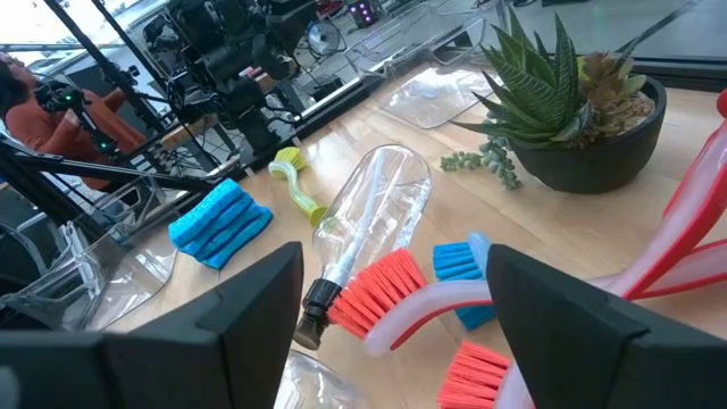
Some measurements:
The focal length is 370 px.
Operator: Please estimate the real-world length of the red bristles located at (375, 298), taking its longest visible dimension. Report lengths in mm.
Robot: 67
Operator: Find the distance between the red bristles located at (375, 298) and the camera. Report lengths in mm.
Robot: 237
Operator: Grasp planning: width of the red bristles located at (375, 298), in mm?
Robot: 33
